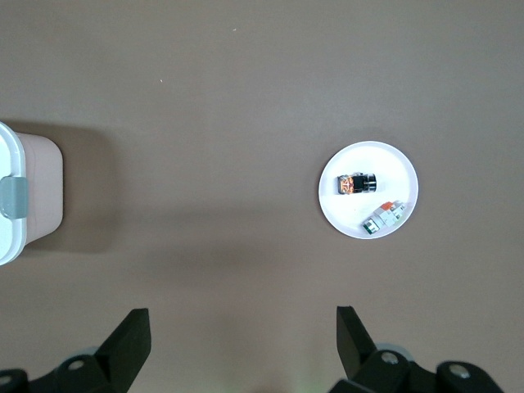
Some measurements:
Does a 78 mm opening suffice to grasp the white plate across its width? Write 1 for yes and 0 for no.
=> 0
